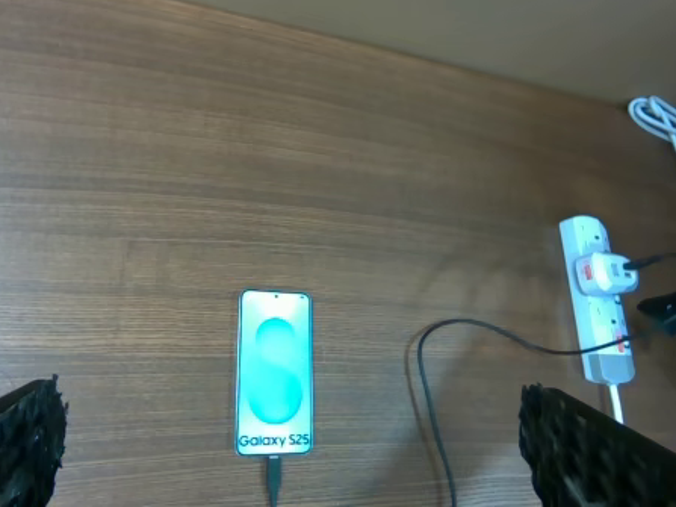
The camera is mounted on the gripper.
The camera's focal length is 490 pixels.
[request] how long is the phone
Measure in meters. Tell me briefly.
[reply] 0.145 meters, roughly.
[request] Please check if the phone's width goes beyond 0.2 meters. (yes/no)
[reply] No.
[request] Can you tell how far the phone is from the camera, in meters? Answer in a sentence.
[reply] It's 0.465 meters away.
